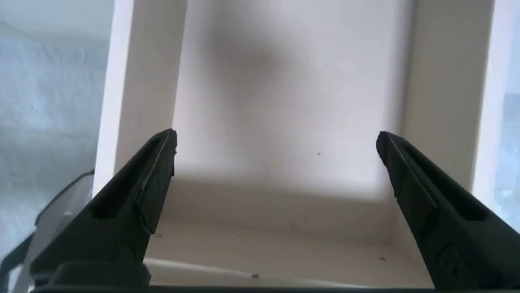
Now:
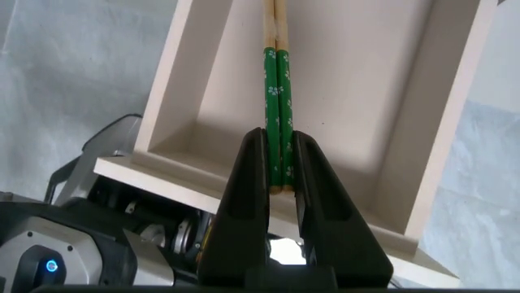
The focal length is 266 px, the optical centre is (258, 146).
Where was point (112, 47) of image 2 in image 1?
[55, 90]
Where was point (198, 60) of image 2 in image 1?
[154, 108]
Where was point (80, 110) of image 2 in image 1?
[30, 168]
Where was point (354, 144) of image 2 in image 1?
[359, 171]
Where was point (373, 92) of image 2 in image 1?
[368, 106]
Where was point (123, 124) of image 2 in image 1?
[81, 187]
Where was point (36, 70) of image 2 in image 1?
out of view
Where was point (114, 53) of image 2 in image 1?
[60, 96]
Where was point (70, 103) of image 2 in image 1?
[16, 162]
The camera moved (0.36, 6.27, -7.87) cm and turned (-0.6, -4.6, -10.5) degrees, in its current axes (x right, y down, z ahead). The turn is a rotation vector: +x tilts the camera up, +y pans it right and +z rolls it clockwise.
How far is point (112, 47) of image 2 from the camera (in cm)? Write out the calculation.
Same point in image 1: (55, 90)
Lens distortion: small
Corrected for the turn = (55, 90) rotated by (0.6, 4.6, 10.5) degrees = (99, 58)
Shift in x = 99 - 112 = -13 px
Pixels from centre = 99 - 258 = -159 px
Depth = (focal length * move right - pixels from centre * move ahead) / shift = (266 * 0.36 - (-159) * (-7.87)) / (-13) = (95.76 - 1251.33) / (-13) = -1155.57 / (-13) = 88.9 cm
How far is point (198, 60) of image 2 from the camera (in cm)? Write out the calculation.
Same point in image 1: (154, 108)
Lens distortion: small
Corrected for the turn = (154, 108) rotated by (0.6, 4.6, 10.5) degrees = (186, 90)
Shift in y = 90 - 60 = 30 px
Pixels from centre = 90 - 146 = -56 px
Depth = (focal length * move down - pixels from centre * move ahead) / shift = (266 * 6.27 - (-56) * (-7.87)) / 30 = (1667.82 - 440.72) / 30 = 1227.1 / 30 = 40.9 cm
